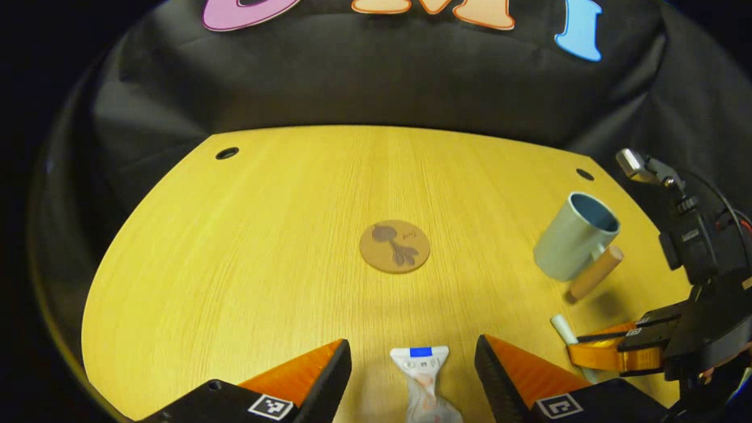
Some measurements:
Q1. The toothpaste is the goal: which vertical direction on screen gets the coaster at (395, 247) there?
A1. down

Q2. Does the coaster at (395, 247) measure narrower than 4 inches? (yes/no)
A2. yes

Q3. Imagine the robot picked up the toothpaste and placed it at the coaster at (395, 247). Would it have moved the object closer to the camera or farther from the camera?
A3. farther

